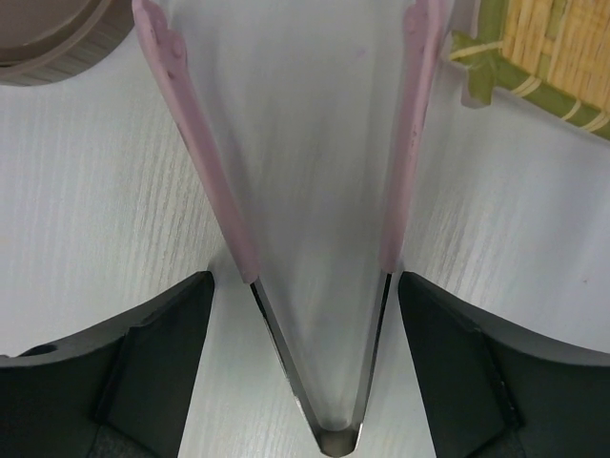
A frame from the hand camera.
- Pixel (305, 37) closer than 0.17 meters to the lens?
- Yes
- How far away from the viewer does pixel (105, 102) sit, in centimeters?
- About 13.5 centimeters.
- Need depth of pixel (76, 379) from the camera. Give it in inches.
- 2.5 inches.
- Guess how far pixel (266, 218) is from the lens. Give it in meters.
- Roughly 0.144 meters.
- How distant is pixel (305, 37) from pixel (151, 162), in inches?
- approx 2.8 inches
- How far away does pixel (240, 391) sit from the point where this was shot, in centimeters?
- It's 16.1 centimeters away.
